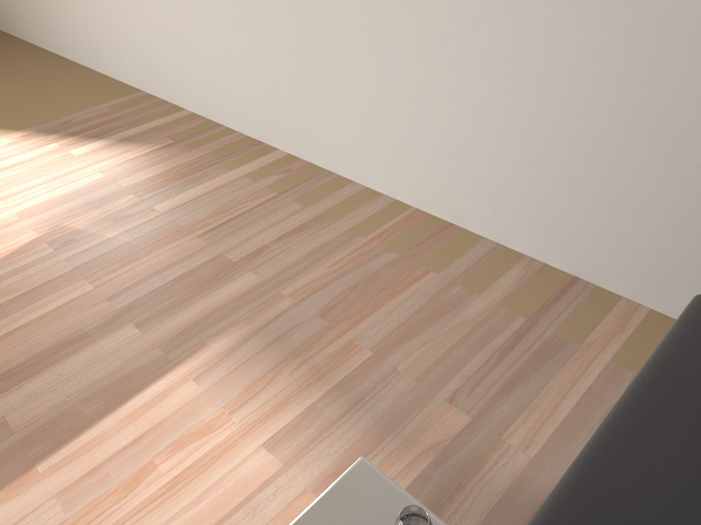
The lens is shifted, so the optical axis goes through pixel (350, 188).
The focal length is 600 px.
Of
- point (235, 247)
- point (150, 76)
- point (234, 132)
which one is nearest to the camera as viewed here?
point (235, 247)

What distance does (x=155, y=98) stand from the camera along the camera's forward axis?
3.71m

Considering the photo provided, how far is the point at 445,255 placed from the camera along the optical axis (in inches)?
84.4

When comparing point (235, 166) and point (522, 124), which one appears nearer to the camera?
point (522, 124)

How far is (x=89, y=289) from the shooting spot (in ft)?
6.87

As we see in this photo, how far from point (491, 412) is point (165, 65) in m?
2.73

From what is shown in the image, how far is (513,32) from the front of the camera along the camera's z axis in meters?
1.81

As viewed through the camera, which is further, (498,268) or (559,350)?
(498,268)

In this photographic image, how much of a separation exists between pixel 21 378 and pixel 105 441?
1.31 ft

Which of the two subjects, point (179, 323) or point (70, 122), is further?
point (70, 122)

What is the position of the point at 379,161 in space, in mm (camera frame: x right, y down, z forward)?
(120, -109, 2477)

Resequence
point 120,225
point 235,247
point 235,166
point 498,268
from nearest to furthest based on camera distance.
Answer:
point 498,268
point 235,247
point 120,225
point 235,166

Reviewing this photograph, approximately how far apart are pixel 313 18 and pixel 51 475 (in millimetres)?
1775

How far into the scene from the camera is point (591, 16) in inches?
63.8

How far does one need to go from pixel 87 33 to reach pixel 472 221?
3.16 m

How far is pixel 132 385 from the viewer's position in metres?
1.70

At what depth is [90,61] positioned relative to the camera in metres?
4.27

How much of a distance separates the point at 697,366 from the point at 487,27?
50.6 inches

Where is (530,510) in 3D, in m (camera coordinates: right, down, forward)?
(0.39, 0.71, 1.32)

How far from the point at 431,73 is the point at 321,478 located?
132cm

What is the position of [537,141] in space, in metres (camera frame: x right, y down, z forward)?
(0.59, -0.15, 1.90)

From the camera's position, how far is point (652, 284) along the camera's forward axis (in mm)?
1812

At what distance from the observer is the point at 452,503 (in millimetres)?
1344
